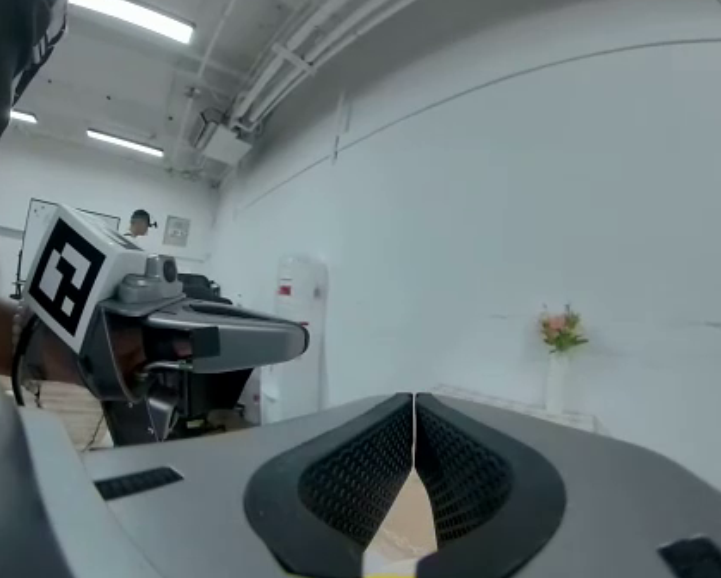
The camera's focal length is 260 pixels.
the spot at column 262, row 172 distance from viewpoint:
2.7 m
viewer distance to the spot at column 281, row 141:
2.4 m
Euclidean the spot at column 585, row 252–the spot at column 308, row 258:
1.4 m
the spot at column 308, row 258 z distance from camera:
1.5 m
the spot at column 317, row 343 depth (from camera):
1.6 m
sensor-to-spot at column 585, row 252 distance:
0.6 m
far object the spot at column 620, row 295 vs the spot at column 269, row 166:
the spot at column 269, row 166
